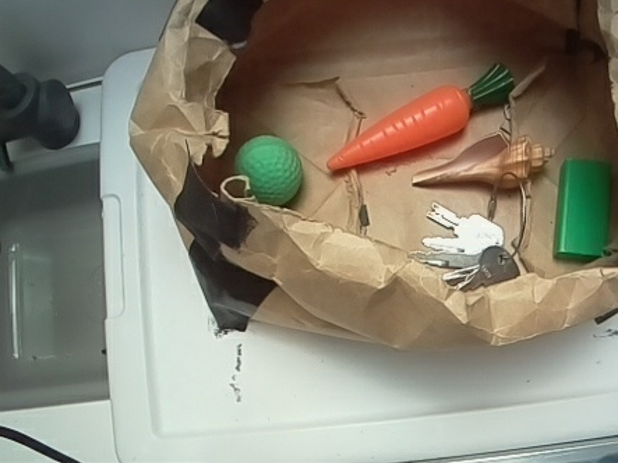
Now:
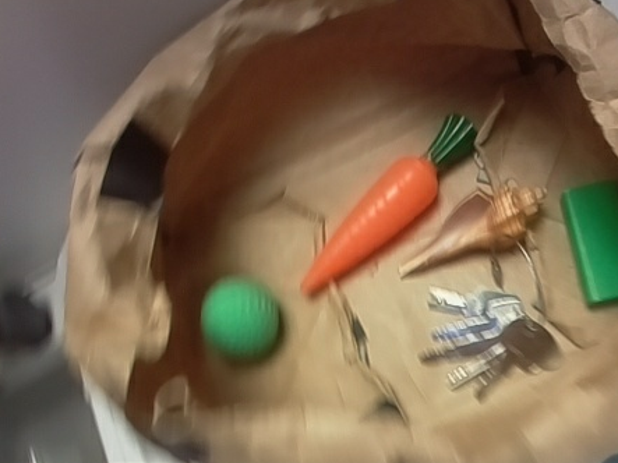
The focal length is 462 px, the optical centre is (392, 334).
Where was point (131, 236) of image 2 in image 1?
[213, 59]
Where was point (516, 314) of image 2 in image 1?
[496, 242]
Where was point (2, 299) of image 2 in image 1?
[45, 89]
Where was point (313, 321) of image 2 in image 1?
[328, 195]
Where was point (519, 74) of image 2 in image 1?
[563, 52]
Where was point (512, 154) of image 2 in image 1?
[536, 116]
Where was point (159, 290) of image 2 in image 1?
[222, 112]
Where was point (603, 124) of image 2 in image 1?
[616, 103]
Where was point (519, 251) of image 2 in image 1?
[516, 194]
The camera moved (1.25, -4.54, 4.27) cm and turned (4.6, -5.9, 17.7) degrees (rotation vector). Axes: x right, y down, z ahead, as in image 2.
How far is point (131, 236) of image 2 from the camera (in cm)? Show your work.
Same point in image 1: (213, 59)
Lens distortion: too large to triangulate
Depth ≈ 19.0 cm
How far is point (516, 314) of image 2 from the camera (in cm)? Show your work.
Same point in image 1: (496, 242)
Lens distortion: small
Without the rotation = (496, 242) rotated by (-4.6, 5.9, -17.7) degrees = (517, 243)
Disparity in y = 243 − 314 = -71 px
Pixels from centre = 243 − 334 = -91 px
Depth = (focal length × move down − pixels from centre × move ahead) ÷ disparity = (462 × (-4.54) − (-91) × 4.27) ÷ (-71) = (-2097.48 − (-388.57)) ÷ (-71) = -1708.91 ÷ (-71) = 24.1 cm
